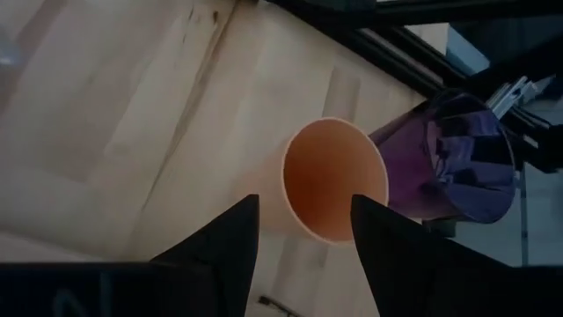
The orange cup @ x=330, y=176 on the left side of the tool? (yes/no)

no

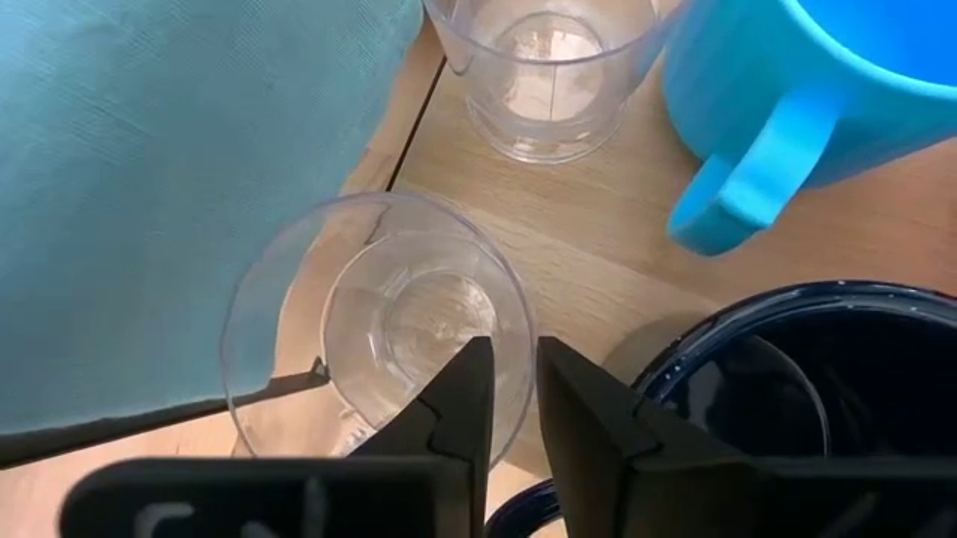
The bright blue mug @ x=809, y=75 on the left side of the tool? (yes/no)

no

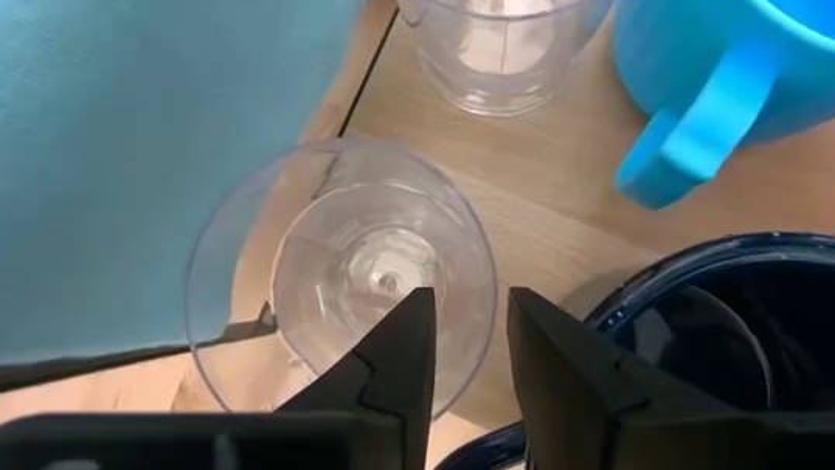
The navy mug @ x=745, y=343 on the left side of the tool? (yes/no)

no

